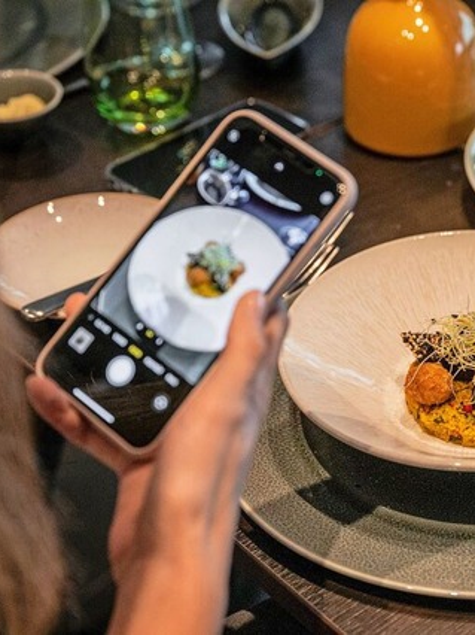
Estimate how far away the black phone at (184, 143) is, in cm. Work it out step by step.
Edges: (111, 186), (287, 112)
Physical size across the line of sight ~ 18.0 cm
Apparent size = sqrt((287 - 111)**2 + (186 - 112)**2) = 191 px
Focal length ~ 1210 px
Distance from the camera = focal length * physical size / apparent size = 1210 * 18.0 / 191 = 114.0 cm
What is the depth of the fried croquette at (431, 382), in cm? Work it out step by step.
Edges: (403, 385), (453, 385)
Physical size across the line of sight ~ 3.4 cm
Apparent size = 453 - 403 = 50 px
Distance from the camera = focal length * physical size / apparent size = 1210 * 3.4 / 50 = 82.3 cm
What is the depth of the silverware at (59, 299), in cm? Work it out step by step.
Edges: (18, 311), (99, 280)
Physical size across the line of sight ~ 6.7 cm
Apparent size = sqrt((99 - 18)**2 + (311 - 280)**2) = 87 px
Distance from the camera = focal length * physical size / apparent size = 1210 * 6.7 / 87 = 93.2 cm
